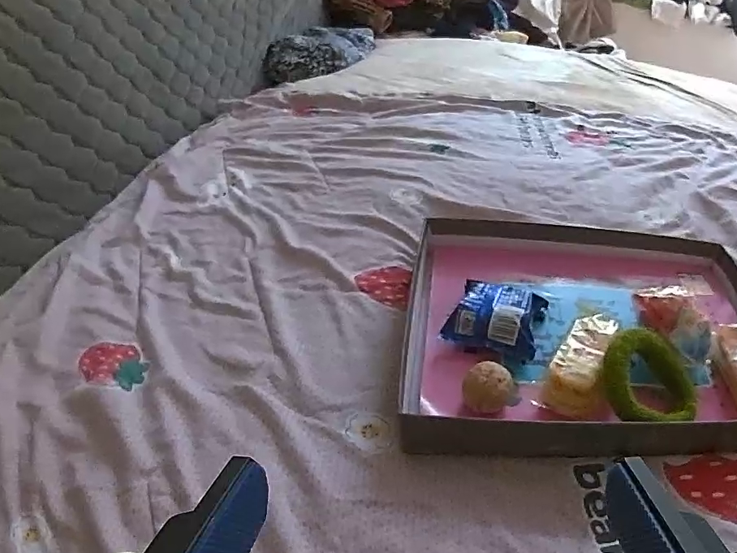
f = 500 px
which is deeper the small tan ball seen at [487, 385] or the grey quilted headboard seen at [63, 88]
A. the grey quilted headboard
B. the small tan ball
A
hey which is further back, the blue snack packet seen at [491, 315] or the yellow snack pack seen at [572, 381]
A. the blue snack packet
B. the yellow snack pack
A
How wide is the blue snack packet seen at [491, 315] from the gripper's point of view?
A. 2.9 centimeters
B. 5.9 centimeters
B
